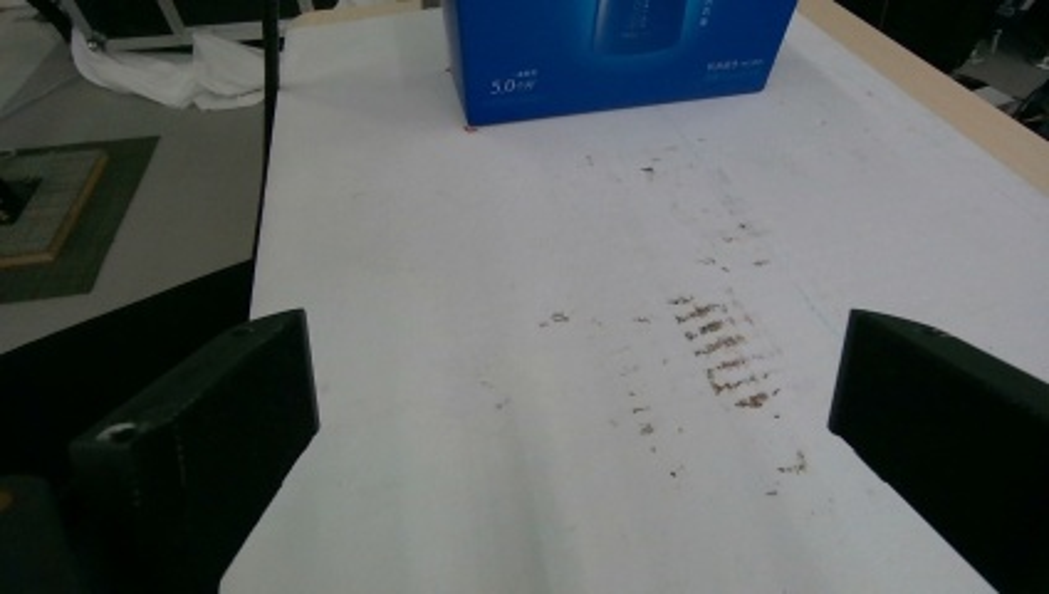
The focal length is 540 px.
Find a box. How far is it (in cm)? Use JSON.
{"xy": [552, 55], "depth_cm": 37.6}
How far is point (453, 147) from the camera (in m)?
0.392
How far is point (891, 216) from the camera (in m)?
0.339
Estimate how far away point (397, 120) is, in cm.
41.5
